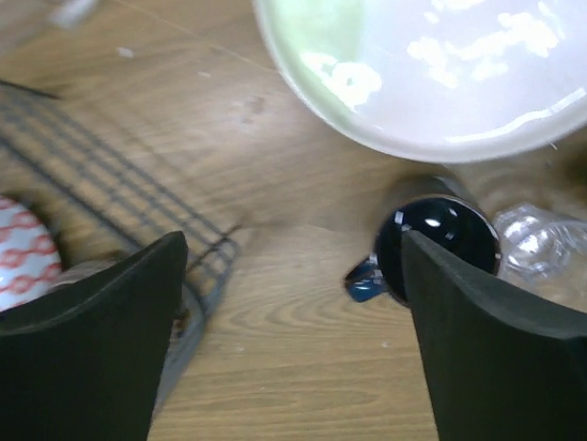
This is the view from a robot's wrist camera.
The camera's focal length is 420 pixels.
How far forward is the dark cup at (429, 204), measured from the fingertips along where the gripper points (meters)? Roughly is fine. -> 0.05 m
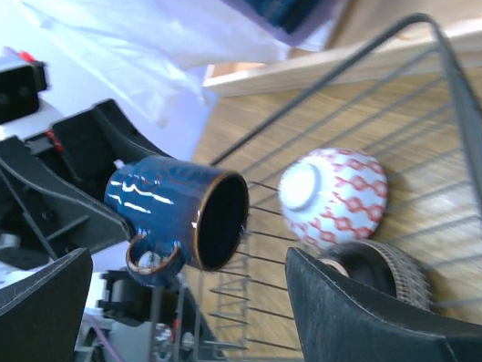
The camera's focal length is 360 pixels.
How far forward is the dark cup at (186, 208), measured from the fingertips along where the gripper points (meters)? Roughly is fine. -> 0.05 m
